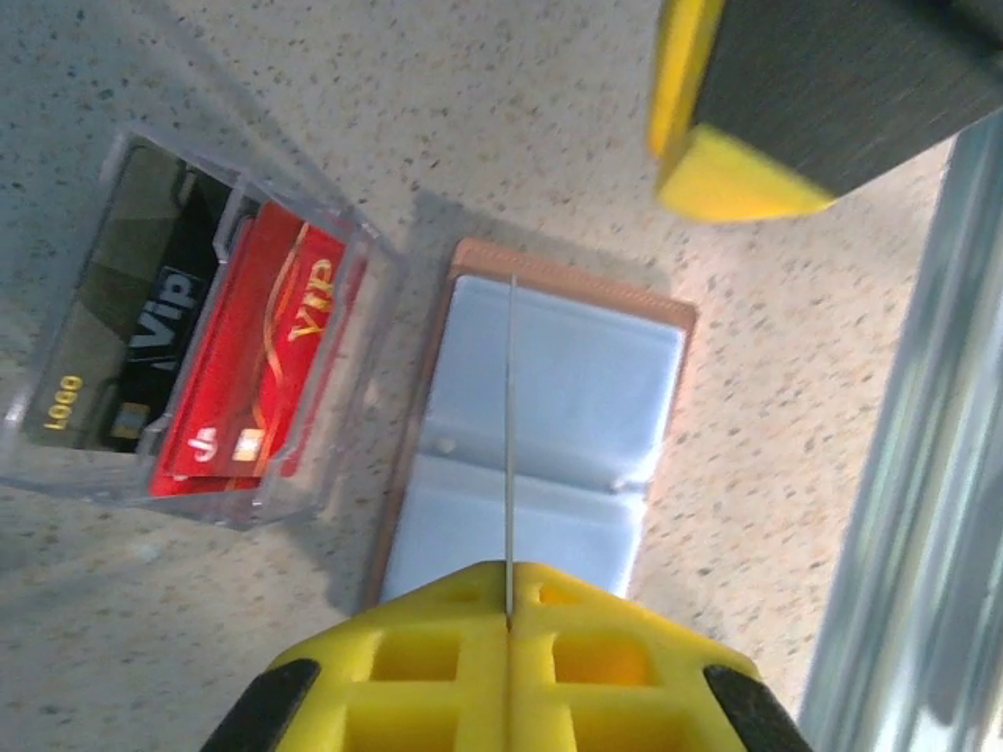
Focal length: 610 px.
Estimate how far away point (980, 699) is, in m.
0.29
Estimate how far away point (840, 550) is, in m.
0.28
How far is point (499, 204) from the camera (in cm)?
24.4
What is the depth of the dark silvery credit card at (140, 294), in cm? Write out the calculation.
True size ≈ 8.6 cm
Edge pixels: (81, 447), (190, 166)
Size in pixels = √((190 − 81)² + (447 − 166)²) = 301 px
Distance = focal length × true size ÷ size in pixels = 610 × 8.6 ÷ 301 = 17.4 cm
